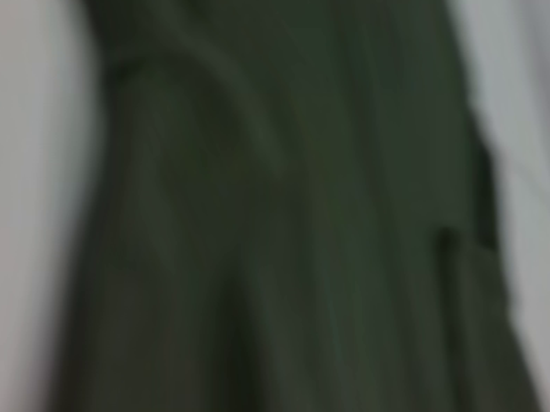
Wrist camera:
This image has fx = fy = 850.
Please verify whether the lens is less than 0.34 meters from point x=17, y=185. yes
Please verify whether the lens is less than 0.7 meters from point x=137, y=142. yes
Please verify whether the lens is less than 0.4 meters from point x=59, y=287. yes
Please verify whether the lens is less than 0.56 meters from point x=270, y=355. yes
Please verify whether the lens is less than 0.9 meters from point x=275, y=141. yes
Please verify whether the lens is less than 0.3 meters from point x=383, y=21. no
